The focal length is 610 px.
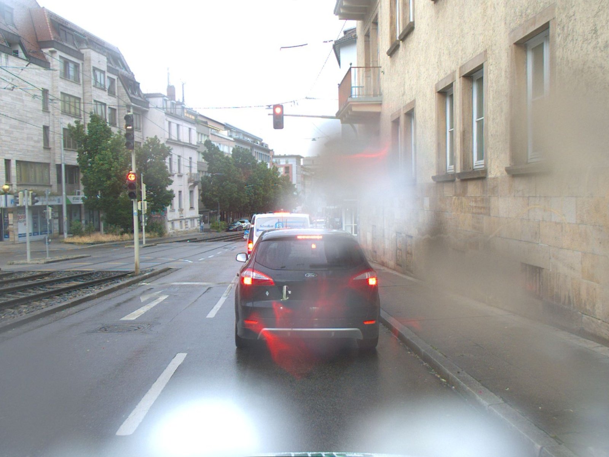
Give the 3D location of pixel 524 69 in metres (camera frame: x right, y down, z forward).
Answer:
(3.27, -2.25, 9.21)

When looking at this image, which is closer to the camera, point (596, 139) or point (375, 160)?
point (596, 139)

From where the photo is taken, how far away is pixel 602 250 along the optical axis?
6.97 meters

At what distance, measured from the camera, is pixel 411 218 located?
16699mm

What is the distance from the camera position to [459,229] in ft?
40.2

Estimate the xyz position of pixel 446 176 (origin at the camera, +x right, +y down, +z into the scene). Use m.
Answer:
(2.91, -1.02, 12.70)

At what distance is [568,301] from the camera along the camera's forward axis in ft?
25.7

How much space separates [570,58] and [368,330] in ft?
13.2

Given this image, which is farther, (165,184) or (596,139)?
(165,184)

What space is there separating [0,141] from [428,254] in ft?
141

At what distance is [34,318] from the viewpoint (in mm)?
9986

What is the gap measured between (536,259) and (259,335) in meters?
4.25

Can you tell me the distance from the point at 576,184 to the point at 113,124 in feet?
214

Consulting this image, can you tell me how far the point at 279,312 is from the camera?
6.90m

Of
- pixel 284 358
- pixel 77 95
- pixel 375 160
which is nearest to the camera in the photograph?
pixel 284 358

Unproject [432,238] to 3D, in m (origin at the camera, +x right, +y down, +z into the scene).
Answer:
(3.00, 0.23, 14.46)

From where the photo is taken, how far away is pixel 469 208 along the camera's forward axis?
38.1ft

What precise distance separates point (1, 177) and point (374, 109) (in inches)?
1489

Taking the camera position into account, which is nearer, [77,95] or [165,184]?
[77,95]

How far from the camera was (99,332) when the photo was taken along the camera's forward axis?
8867 millimetres

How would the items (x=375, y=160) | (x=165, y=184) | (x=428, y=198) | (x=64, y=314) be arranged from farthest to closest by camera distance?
1. (x=165, y=184)
2. (x=375, y=160)
3. (x=428, y=198)
4. (x=64, y=314)

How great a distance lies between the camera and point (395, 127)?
18.7 metres

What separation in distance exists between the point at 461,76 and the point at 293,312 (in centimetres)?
702
